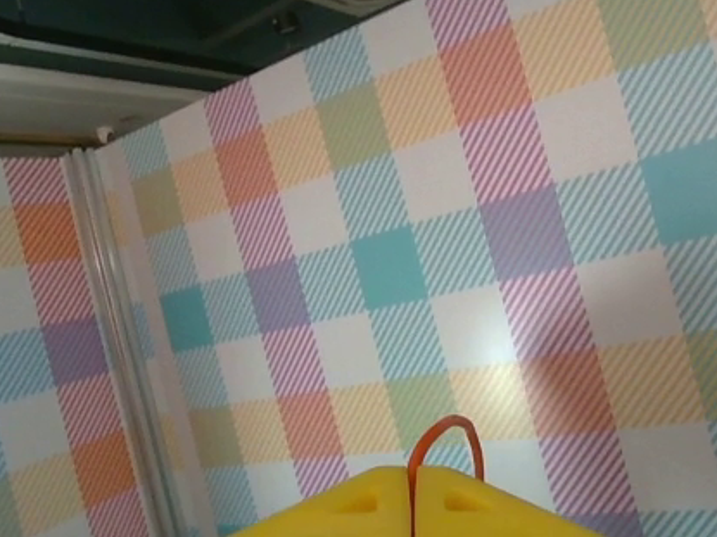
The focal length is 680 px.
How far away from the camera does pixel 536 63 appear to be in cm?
68.4

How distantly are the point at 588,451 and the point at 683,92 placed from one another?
37.6 cm

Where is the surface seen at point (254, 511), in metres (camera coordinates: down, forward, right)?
(0.341, 0.971, -0.144)

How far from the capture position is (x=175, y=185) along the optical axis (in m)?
0.98

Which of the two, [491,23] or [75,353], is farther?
[75,353]

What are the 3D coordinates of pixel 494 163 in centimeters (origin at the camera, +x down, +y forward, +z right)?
(-11.4, 72.1, 14.7)

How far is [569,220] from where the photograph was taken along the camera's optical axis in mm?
686

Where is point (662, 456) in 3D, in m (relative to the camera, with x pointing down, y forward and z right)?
(0.189, 0.665, 0.305)

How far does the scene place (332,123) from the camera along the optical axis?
2.704ft

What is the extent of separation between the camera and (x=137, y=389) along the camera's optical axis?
40.82 inches

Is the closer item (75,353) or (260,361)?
(260,361)

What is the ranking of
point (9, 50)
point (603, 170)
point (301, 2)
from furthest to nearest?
point (301, 2)
point (9, 50)
point (603, 170)

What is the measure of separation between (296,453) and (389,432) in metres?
0.15

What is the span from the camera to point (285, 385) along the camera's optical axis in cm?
91.4

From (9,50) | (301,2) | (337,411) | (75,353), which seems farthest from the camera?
(301,2)

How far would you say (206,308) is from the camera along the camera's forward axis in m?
0.97

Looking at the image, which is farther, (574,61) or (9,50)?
(9,50)

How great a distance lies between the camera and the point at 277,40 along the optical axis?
12.148ft

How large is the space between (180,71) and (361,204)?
3.13 meters

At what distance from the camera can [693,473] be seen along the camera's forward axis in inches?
25.63

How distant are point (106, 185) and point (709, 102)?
838 mm

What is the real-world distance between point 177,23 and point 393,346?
307.3 cm

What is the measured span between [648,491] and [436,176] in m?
0.40
